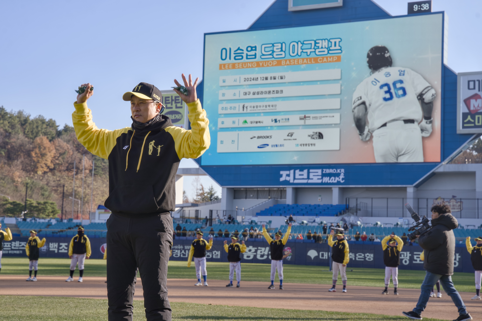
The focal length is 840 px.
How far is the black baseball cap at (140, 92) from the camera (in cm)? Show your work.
Edge pixels: (123, 94), (161, 96)
Real span ≈ 23.7 cm
Span in pixels = sqrt((161 - 123)^2 + (96 - 94)^2) = 38 px
Depth = focal length * real span / span in pixels = 840 * 23.7 / 38 = 523.9 cm
